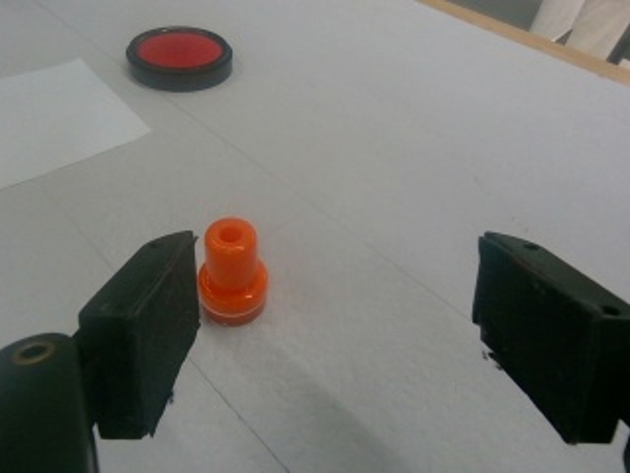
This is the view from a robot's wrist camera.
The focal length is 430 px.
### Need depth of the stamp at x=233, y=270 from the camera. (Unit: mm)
143 millimeters

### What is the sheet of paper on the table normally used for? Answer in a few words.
Writing or printing on

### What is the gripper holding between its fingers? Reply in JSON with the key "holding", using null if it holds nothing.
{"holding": null}

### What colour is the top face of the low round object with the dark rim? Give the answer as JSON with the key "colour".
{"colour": "red"}

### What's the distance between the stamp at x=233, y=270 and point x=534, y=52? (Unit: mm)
362 millimeters

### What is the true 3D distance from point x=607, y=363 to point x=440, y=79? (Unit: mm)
289 millimeters

